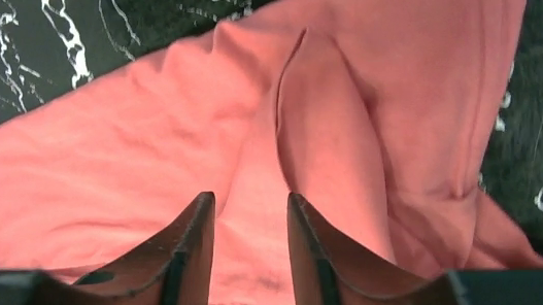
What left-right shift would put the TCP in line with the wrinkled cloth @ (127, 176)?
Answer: 8.9cm left
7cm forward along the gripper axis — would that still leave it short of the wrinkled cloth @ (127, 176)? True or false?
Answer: True
